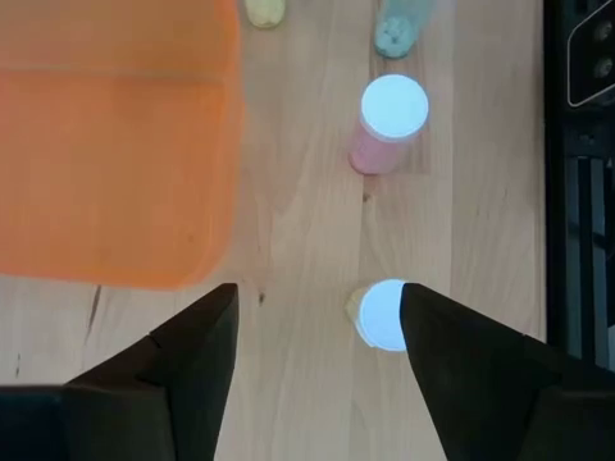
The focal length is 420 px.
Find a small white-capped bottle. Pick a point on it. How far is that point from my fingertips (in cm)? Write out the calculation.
Where the fingertips would meet: pixel (317, 307), depth ≈ 11.0 cm
Small white-capped bottle: pixel (381, 314), depth ≈ 15.3 cm
Ahead = object depth − fingertip depth = 15.3 − 11.0 = 4.3 cm
Right of the fingertips ≈ 2.8 cm
Down from the fingertips ≈ 1.0 cm
Straight-line distance = √(ahead² + right² + down²) = √(4.3² + 2.8² + 1.0²) = 5.2 cm
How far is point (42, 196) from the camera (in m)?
0.230
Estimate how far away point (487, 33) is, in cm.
23.3
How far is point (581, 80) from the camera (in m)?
0.199
